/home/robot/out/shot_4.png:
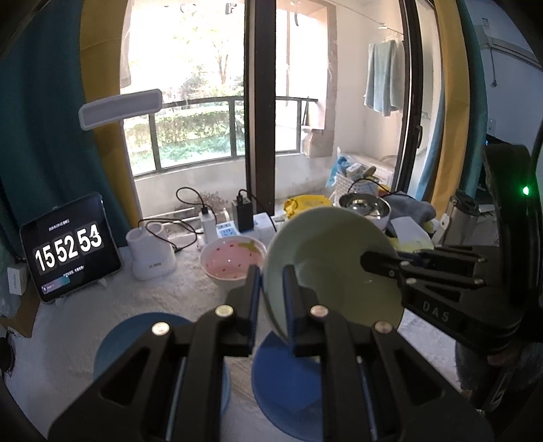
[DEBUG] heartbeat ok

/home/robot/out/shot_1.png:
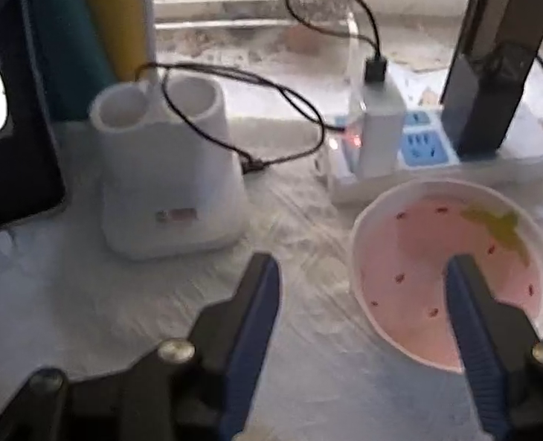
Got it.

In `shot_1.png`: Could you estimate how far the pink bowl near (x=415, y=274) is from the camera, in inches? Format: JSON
{"result_in": 10.8}
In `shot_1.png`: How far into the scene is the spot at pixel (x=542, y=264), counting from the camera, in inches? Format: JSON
{"result_in": 8.9}
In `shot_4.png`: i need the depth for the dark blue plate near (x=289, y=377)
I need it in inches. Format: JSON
{"result_in": 6.4}
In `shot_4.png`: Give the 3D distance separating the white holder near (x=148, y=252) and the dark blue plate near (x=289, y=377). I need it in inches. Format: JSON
{"result_in": 13.9}
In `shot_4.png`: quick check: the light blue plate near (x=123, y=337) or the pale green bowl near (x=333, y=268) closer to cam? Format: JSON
{"result": "pale green bowl"}
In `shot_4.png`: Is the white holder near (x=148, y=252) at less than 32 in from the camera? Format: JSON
{"result": true}
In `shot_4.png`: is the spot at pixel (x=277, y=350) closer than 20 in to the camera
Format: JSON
{"result": true}
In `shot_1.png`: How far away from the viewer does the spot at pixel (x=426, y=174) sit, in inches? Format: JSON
{"result_in": 12.0}
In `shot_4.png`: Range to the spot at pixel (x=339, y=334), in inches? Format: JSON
{"result_in": 2.6}
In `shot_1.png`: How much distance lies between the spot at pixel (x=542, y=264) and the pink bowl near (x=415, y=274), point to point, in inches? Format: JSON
{"result_in": 3.1}
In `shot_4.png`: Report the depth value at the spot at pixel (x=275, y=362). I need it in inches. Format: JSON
{"result_in": 6.9}
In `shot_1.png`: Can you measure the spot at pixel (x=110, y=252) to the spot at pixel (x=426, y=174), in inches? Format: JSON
{"result_in": 8.8}
